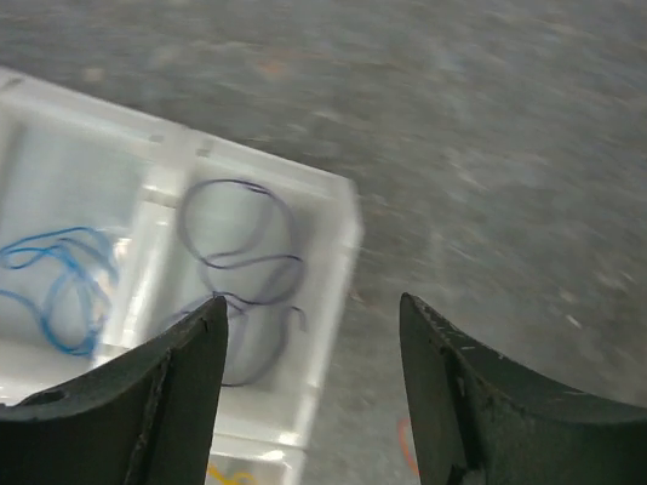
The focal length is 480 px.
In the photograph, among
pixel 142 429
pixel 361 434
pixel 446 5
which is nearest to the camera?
pixel 142 429

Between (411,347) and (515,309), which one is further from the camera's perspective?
(515,309)

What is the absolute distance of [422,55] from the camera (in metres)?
0.41

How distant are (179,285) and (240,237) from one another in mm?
56

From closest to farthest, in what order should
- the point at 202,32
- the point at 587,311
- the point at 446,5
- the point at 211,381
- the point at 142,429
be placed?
the point at 142,429, the point at 211,381, the point at 202,32, the point at 446,5, the point at 587,311

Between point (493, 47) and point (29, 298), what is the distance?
0.43m

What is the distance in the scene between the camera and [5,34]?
321 mm

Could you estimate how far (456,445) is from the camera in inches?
3.52

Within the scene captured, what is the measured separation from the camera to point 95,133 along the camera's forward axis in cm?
29.9

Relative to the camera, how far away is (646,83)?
475 mm

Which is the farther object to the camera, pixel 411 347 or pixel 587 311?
pixel 587 311

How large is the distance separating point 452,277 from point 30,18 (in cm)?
37.3

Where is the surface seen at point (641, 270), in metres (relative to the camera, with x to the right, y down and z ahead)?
(0.312, 0.028, 0.465)

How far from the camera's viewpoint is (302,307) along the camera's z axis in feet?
1.13

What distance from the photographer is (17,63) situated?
32.2 centimetres

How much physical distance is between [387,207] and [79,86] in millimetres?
247

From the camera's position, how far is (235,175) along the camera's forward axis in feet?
1.05

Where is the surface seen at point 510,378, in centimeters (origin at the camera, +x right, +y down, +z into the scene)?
(3.4, 2.5, 8.6)

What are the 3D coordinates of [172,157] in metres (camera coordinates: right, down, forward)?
(-0.090, -0.051, 0.283)

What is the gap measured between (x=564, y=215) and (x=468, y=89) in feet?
0.48

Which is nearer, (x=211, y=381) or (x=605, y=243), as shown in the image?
(x=211, y=381)

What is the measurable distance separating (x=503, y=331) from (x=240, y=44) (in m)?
0.33

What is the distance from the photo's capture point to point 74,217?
327 mm
